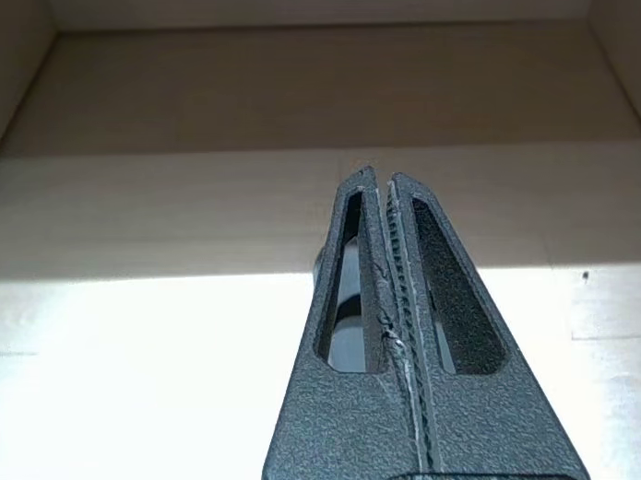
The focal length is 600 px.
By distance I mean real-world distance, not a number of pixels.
the point at (160, 158) distance from the point at (105, 329): 33.4 centimeters
the point at (331, 4) distance from the point at (636, 130): 64.6 centimeters
the point at (194, 244) distance from the point at (226, 163): 17.6 centimeters
less depth (the point at (331, 4) vs the point at (194, 244)): the point at (194, 244)
depth to the point at (636, 130): 102.8 centimeters
range to the point at (105, 329): 84.1 centimeters
the point at (216, 14) observed depth: 124.5 centimeters
